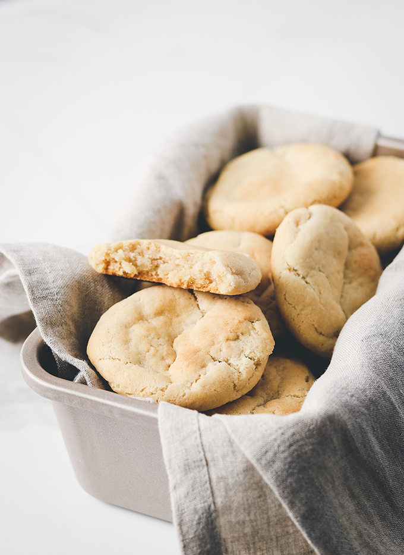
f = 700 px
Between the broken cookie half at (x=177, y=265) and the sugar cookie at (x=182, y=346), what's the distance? 3.3 cm
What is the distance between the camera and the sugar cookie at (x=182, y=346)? 27.5 cm
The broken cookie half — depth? 28.5 cm
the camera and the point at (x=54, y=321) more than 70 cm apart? no
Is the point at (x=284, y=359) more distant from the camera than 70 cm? no
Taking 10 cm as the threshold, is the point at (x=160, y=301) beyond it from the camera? yes
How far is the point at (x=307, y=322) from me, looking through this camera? 29.6 cm
